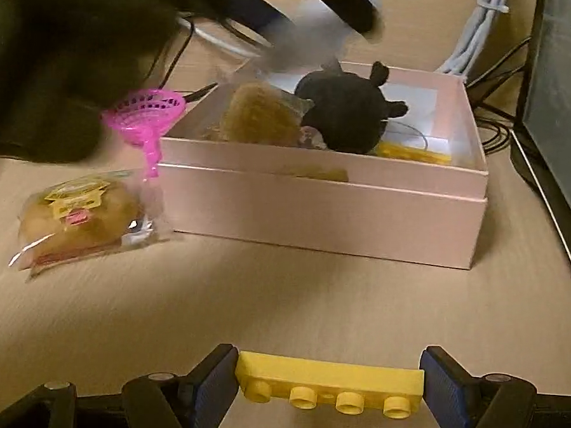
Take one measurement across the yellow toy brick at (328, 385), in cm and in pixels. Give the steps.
Real size ≈ 1.2 cm
Edges: (326, 405), (331, 362)
Size in the image = sqrt((331 - 326)^2 + (405 - 362)^2) = 43 px
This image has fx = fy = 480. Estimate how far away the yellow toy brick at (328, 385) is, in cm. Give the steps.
Distance from the camera = focal length * real size / size in the image = 480 * 1.2 / 43 = 13.4 cm
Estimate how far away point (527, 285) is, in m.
0.280
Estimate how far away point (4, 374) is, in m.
0.208
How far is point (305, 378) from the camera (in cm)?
12.5
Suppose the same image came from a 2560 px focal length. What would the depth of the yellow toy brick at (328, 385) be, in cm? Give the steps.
Distance from the camera = focal length * real size / size in the image = 2560 * 1.2 / 43 = 71.4 cm
